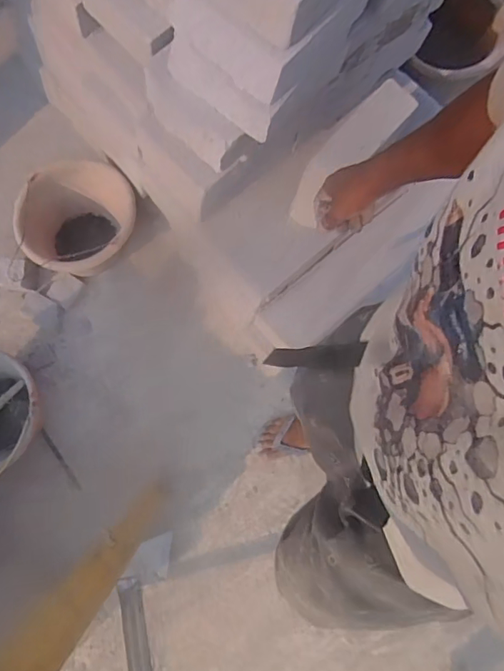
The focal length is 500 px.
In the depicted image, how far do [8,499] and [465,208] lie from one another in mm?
1158

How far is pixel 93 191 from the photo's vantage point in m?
1.281

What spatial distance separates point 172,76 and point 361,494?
696 millimetres

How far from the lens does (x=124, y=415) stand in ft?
4.214

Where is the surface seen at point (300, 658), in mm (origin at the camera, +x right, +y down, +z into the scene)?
(107, 768, 1183)

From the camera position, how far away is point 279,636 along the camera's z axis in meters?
1.188

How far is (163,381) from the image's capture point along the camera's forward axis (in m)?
1.329

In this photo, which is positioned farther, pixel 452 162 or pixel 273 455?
pixel 273 455

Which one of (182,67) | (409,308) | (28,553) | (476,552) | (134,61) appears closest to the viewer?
(476,552)

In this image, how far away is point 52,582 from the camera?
0.987 m

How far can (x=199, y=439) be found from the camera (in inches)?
51.01

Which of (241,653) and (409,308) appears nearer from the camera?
(409,308)

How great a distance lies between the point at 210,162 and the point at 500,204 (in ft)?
2.109

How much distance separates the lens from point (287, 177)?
1156 millimetres

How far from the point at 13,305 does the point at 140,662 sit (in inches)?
36.93

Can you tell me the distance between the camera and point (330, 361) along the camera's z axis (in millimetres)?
641

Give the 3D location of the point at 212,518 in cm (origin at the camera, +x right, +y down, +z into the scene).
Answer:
(-10.6, 46.0, 122.9)

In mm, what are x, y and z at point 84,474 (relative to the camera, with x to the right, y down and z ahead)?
(-428, 354, 1201)

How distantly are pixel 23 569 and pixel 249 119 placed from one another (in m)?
0.970

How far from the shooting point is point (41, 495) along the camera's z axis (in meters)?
1.142

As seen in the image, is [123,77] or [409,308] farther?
[123,77]

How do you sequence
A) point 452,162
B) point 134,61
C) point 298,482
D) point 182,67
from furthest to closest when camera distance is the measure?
point 298,482
point 134,61
point 182,67
point 452,162

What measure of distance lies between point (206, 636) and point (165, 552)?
0.216 m
